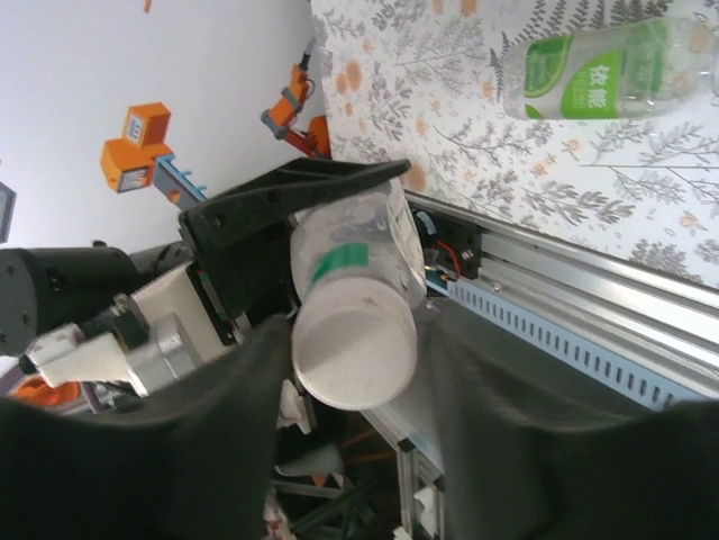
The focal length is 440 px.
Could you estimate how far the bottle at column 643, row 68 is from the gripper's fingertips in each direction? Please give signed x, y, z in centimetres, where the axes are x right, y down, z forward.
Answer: (17.8, -14.4, 12.5)
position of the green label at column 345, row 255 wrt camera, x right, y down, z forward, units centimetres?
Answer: (-0.6, -0.5, 16.6)
